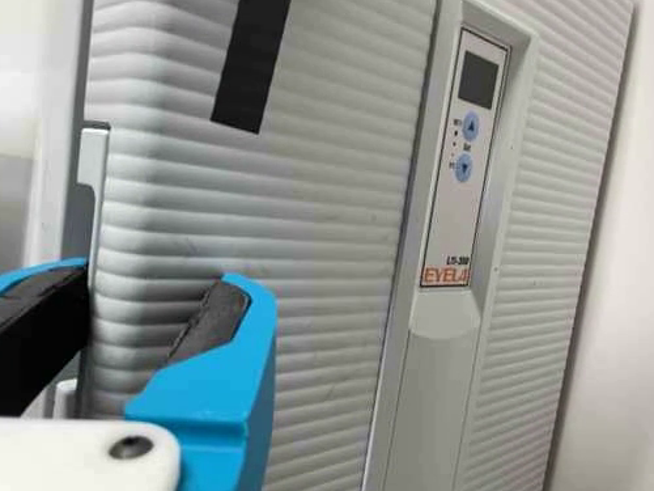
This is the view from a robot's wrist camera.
If I'm looking through this camera, how far away is the point at 569,274? Answer: 14.4 inches
quick check: the grey control panel at 464,165 or the point at 560,220 closer to cam? Answer: the grey control panel at 464,165
So how far away from us is the point at 281,160 in this picture? Answer: 8.0 inches
